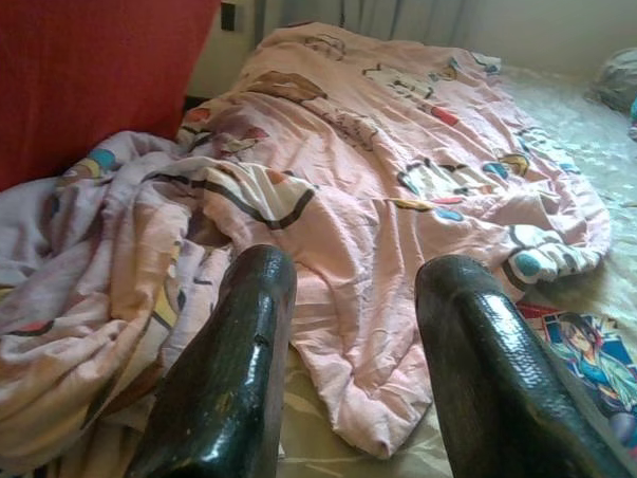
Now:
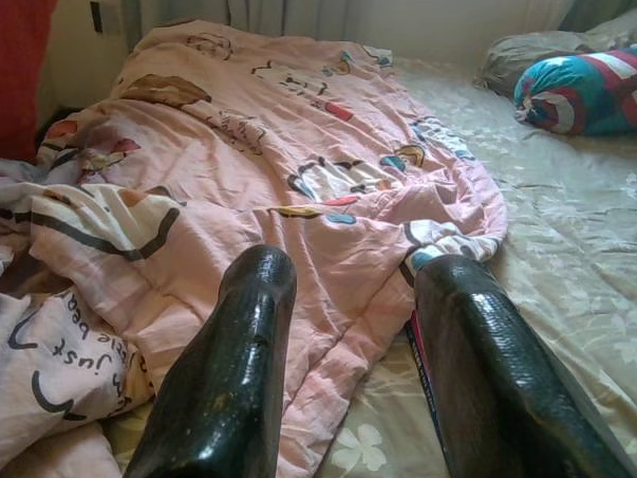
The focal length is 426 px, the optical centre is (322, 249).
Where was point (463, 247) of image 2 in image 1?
[565, 255]
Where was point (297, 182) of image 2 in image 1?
[405, 179]
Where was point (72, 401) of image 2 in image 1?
hidden
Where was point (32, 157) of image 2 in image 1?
[175, 137]
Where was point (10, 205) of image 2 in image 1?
[187, 174]
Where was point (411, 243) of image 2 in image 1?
[515, 245]
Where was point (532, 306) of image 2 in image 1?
[631, 323]
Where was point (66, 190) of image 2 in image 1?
[230, 166]
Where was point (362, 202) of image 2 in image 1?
[467, 203]
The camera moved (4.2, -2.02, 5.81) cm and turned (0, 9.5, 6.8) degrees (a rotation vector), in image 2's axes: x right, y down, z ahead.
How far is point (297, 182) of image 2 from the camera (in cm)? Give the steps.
In image 1: (405, 179)
Lens distortion: small
Corrected for the turn = (405, 179) rotated by (0, -9.5, -6.8) degrees = (325, 175)
Disparity in x = 325 - 297 = 28 px
Pixels from centre = 325 - 322 = 3 px
Depth = (focal length × move right - pixels from centre × move ahead) / disparity = (426 × 4.2 - 3 × 5.81) / 28 = (1789.2 - 17.43) / 28 = 1771.77 / 28 = 63.3 cm
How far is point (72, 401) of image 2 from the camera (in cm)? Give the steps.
In image 1: hidden, so can't triangulate
Depth by eye ≈ 27.7 cm
